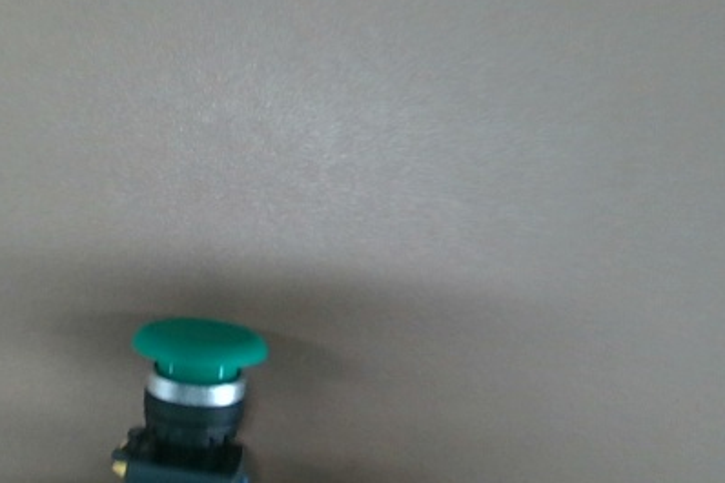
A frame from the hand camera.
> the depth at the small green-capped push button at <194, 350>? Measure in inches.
The z-distance from the camera to the small green-capped push button at <194, 350> is 7.8 inches.
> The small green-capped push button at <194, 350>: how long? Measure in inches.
The overall length of the small green-capped push button at <194, 350> works out to 1.5 inches.
